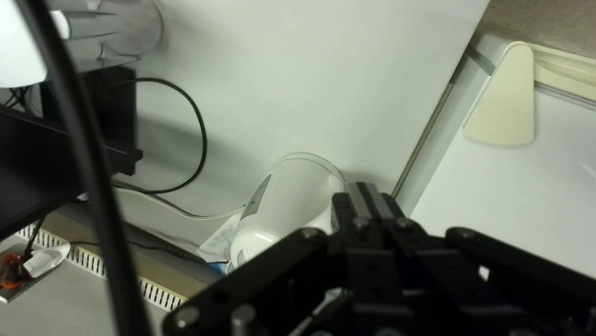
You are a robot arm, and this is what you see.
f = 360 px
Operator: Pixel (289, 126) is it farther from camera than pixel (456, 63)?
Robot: yes
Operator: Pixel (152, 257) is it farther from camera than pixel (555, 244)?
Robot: yes
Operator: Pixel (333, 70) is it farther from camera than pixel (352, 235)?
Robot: yes
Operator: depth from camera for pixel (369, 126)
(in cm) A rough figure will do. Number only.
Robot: 67
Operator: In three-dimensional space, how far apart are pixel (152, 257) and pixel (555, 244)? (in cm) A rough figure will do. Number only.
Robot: 77
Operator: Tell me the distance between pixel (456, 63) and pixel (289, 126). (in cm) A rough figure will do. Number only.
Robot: 32
